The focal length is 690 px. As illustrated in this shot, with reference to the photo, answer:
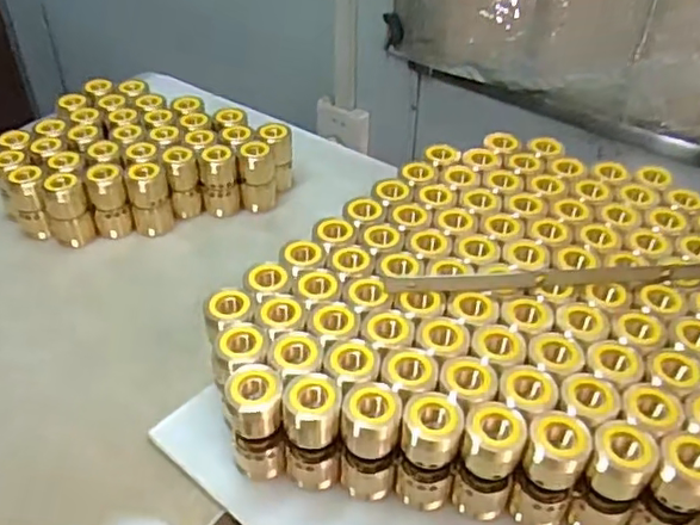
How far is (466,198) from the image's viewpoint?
2.165 feet

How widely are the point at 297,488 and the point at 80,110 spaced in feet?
1.778

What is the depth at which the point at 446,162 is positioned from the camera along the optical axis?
70.7 centimetres

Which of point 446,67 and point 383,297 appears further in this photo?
point 446,67

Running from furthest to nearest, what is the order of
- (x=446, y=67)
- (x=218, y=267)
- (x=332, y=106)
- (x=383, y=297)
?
(x=332, y=106) → (x=446, y=67) → (x=218, y=267) → (x=383, y=297)

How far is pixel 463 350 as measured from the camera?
0.517 m

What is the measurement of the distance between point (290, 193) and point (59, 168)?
25.2cm

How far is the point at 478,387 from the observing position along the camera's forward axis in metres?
0.491

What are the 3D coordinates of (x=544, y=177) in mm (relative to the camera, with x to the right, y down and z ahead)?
(193, -84, 682)

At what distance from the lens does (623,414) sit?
47.3cm

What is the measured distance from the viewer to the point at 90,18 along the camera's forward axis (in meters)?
1.435

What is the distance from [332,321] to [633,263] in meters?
0.262

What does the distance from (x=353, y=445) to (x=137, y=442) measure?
190mm

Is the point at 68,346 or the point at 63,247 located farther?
the point at 63,247

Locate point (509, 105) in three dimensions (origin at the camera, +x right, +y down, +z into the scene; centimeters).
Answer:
(20.7, -20.3, 89.2)

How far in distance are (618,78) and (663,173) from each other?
0.513 feet

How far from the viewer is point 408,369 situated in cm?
49.7

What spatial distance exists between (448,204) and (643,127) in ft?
0.939

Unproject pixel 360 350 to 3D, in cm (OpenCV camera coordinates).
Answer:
(0.8, 6.4, 50.1)

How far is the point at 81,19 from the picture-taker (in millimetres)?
1438

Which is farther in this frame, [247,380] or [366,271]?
[366,271]

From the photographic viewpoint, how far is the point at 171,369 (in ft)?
2.041

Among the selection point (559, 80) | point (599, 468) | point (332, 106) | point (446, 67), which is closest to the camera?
point (599, 468)
